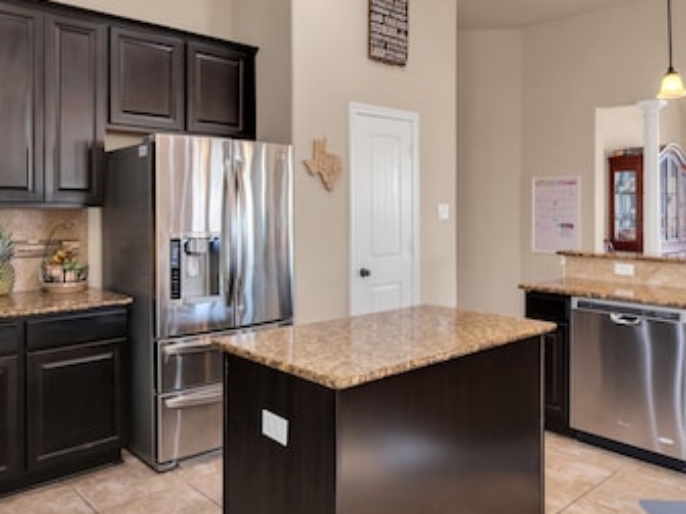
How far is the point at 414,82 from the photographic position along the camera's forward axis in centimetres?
462

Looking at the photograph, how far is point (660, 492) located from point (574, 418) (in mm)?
681

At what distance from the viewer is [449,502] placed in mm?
2290

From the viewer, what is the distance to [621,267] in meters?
4.21

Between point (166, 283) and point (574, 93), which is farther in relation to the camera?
point (574, 93)

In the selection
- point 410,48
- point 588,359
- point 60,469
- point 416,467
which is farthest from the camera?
point 410,48

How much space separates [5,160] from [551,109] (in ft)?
16.7

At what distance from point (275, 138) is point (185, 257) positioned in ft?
3.51

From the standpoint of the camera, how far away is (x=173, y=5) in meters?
3.96

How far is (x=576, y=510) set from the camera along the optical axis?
3.01 m

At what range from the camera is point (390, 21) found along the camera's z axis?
4.35 metres

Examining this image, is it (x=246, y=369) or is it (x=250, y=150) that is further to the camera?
(x=250, y=150)

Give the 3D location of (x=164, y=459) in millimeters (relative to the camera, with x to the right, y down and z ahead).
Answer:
(-958, 1077, 3286)

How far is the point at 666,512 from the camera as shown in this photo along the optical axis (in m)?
3.03

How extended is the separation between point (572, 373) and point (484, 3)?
3.61 metres

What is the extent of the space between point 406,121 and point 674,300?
6.93 ft

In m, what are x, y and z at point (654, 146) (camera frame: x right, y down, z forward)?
(2.79, -1.01, 5.70)

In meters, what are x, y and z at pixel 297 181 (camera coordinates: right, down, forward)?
(-0.29, -0.48, 3.86)

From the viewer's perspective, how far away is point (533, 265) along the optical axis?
6.43 metres

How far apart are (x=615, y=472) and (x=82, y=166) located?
11.0 ft

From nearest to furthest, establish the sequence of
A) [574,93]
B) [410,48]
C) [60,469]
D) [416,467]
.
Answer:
[416,467] → [60,469] → [410,48] → [574,93]

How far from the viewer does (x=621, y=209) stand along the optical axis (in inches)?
264

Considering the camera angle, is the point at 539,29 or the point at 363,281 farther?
the point at 539,29
